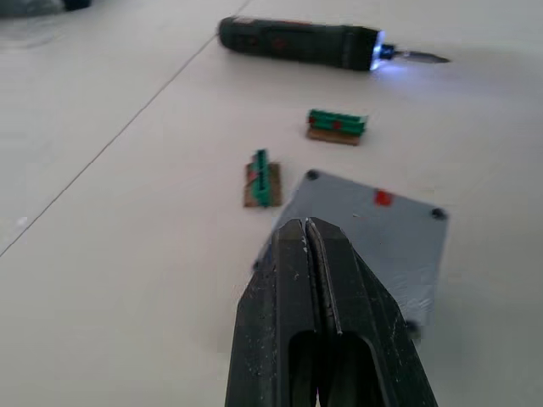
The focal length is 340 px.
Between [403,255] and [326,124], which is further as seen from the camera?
[326,124]

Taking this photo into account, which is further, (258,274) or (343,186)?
(343,186)

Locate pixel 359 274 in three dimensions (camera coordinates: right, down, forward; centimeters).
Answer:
(1.8, 1.4, 6.8)

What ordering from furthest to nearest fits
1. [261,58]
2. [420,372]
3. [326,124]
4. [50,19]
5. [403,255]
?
[50,19] > [261,58] > [326,124] > [403,255] > [420,372]

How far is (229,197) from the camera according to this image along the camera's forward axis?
0.227 metres

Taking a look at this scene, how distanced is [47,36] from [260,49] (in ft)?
0.922

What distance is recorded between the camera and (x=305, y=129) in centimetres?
26.7

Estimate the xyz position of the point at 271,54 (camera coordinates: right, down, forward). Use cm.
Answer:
(0.2, -14.7, 32.9)

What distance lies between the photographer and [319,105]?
0.285m

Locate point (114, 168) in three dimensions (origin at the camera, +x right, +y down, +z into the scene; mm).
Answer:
(-118, -27, 253)

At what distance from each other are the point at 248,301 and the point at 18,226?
0.762 ft

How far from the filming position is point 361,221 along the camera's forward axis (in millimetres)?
148

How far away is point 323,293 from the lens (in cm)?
6.4

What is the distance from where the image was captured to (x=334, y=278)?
6.6 centimetres

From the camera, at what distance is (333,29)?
0.974 feet

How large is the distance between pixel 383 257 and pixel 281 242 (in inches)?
3.11

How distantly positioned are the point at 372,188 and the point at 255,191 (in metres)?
0.077

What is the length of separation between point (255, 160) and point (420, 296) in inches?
5.52

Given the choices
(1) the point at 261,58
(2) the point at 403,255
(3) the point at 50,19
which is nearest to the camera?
(2) the point at 403,255

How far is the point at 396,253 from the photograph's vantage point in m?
0.139

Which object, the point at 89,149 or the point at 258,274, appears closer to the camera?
the point at 258,274

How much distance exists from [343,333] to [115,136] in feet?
0.894

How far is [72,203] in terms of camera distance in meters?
0.234
